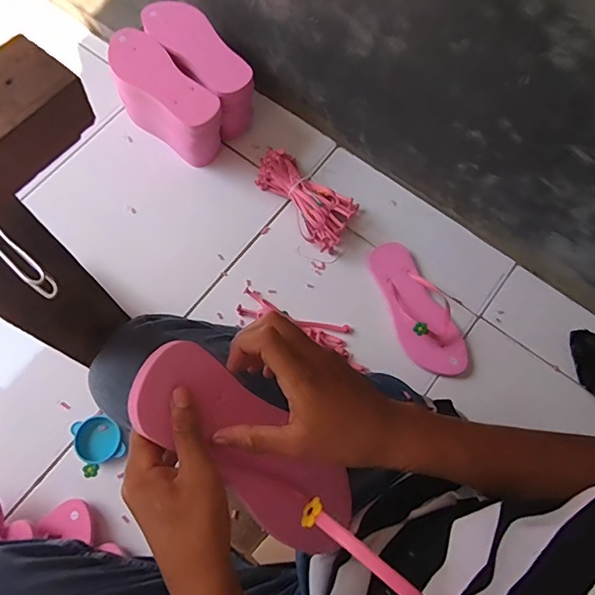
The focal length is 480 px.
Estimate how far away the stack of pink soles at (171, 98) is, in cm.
89.6
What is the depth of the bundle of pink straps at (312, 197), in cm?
88.1
